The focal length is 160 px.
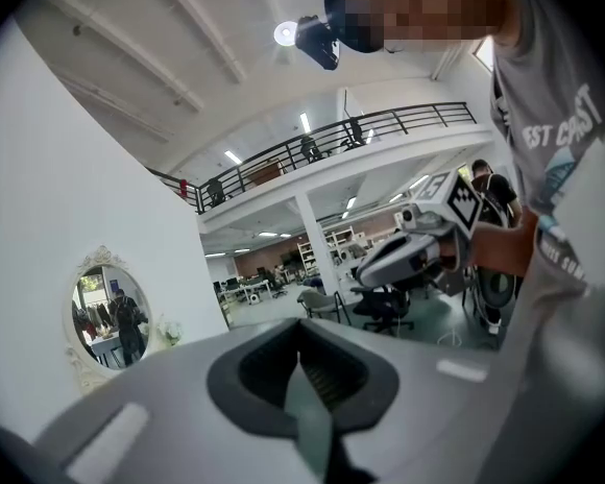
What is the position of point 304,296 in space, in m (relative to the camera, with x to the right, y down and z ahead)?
(0.027, 0.770, 2.148)

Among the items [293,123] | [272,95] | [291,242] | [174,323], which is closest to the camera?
[174,323]

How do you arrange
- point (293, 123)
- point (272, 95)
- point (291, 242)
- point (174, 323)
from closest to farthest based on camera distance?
point (174, 323) → point (272, 95) → point (293, 123) → point (291, 242)

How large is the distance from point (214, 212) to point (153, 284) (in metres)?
2.74

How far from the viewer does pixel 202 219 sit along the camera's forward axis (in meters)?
3.21

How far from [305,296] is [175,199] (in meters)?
1.93

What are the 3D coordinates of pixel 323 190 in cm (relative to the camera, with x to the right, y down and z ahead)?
(43.1, -102.3, 302.9)

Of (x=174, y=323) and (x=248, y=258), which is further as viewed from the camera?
(x=248, y=258)

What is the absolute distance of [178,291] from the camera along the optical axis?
3.277 feet

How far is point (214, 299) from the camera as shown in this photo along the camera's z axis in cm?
137.3

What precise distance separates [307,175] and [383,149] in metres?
1.56

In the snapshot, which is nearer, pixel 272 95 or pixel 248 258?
pixel 272 95

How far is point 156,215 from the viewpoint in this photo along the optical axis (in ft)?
3.06

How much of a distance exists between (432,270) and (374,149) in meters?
3.27

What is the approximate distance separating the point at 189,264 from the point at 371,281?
1469 millimetres

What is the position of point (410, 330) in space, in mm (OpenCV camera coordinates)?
(1380, 1112, 1655)

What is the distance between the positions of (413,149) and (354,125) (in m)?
1.32

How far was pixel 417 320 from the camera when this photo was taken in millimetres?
1763

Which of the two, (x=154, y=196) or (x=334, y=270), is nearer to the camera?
(x=154, y=196)

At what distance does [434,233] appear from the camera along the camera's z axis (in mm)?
173

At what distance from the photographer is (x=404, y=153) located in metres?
2.56

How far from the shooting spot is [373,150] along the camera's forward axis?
8.626 feet

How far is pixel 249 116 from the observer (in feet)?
9.92
